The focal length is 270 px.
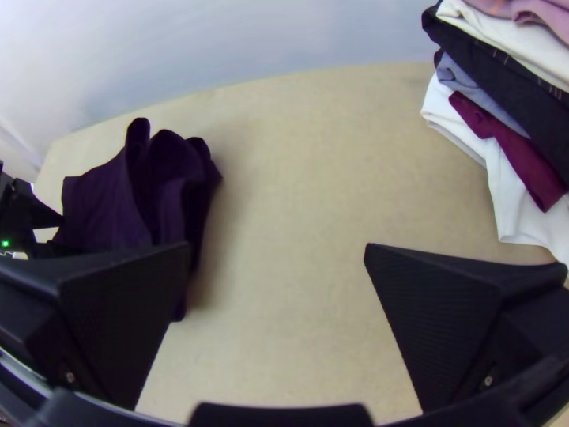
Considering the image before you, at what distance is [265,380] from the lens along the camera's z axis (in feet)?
0.71

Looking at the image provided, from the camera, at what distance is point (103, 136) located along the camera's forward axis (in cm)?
44.8

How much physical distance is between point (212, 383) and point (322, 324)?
128 mm

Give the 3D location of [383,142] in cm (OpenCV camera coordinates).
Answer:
(10.4, -7.2, 26.4)

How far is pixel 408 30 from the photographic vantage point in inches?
12.28

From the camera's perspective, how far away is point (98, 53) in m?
0.38

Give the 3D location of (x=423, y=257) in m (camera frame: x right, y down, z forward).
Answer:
(0.041, 0.014, 0.073)

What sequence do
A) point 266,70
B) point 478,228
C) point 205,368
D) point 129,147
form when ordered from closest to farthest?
point 478,228 < point 205,368 < point 129,147 < point 266,70

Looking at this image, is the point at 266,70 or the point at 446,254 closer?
the point at 446,254

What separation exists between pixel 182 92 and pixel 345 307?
1.632ft

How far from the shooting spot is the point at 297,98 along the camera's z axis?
0.32 meters

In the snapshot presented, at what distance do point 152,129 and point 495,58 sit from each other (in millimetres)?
459

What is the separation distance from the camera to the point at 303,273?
24.4 centimetres

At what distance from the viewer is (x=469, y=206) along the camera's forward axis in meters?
0.21

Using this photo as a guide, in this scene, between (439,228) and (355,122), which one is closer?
(439,228)

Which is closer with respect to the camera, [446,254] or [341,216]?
[446,254]

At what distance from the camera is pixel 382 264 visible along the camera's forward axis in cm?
9.4

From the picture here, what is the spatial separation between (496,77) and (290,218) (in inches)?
8.90

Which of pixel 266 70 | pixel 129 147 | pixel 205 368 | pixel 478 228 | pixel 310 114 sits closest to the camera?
pixel 478 228

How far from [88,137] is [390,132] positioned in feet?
1.96

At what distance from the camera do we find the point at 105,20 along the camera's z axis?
311 mm

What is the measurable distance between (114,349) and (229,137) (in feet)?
1.01

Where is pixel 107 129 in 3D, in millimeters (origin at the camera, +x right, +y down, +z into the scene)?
(-367, -162, 453)
